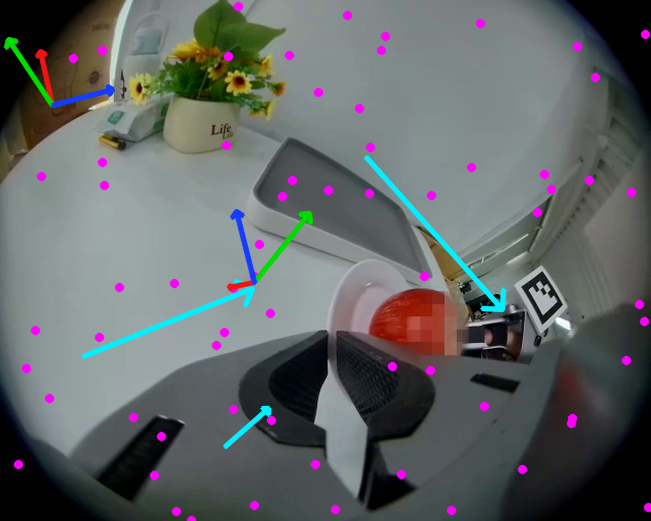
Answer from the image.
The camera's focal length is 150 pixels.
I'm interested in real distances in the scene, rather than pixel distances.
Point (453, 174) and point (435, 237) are 514 mm apart.
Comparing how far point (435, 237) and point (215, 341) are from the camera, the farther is point (435, 237).
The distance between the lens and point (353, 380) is 81 mm.
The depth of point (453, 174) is 533 mm.
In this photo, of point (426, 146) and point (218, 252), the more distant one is point (426, 146).
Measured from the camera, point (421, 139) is 415 mm away.
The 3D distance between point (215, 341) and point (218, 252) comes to 80 mm.
